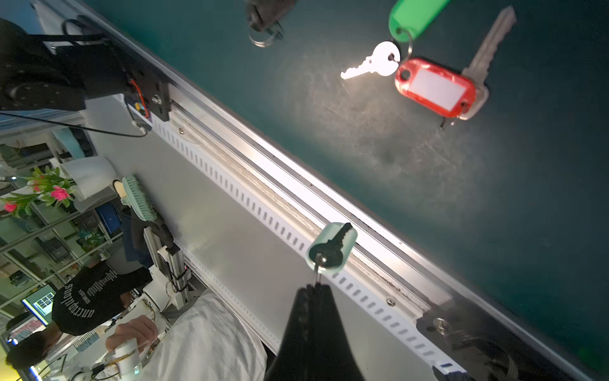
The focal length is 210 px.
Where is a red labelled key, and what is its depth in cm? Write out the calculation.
Location: (436, 88)
Endpoints: (397, 68), (470, 105)
Size in the image = √((470 - 397)² + (105 - 68)²) = 82 px
Real size ≈ 5.0 cm
Depth = focal length · real size / size in the image = 210 · 5.0 / 82 = 12.8 cm
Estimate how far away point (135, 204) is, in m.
0.548
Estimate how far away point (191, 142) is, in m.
0.314
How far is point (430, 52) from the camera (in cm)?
13.2
